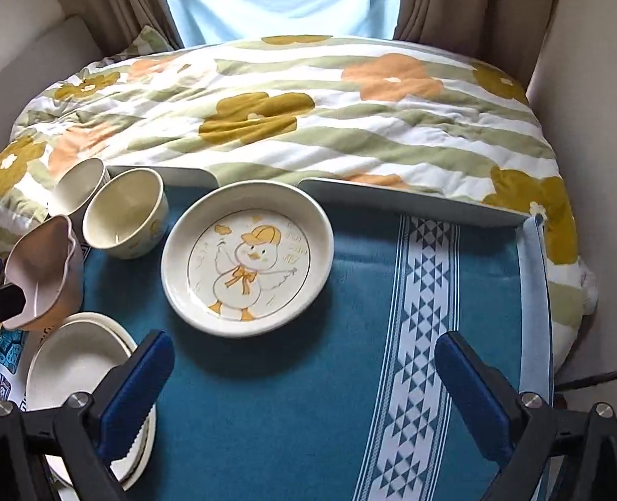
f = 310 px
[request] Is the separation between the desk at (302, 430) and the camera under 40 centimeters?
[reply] yes
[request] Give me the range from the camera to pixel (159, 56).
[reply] 93.1 centimeters
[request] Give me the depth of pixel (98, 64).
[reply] 94.8 centimeters
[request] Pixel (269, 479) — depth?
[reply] 18.8 centimeters
